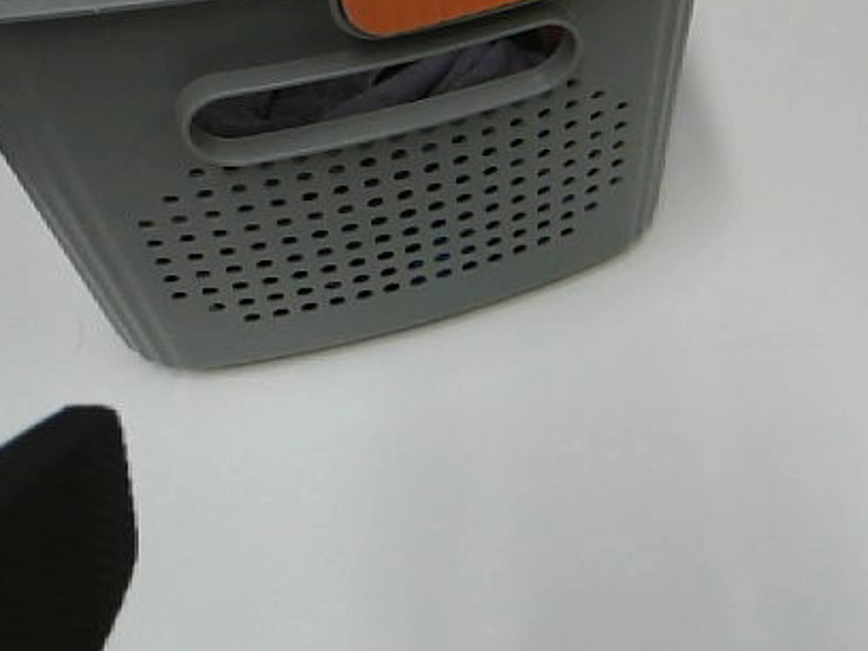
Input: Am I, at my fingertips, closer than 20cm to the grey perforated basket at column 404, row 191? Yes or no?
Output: no
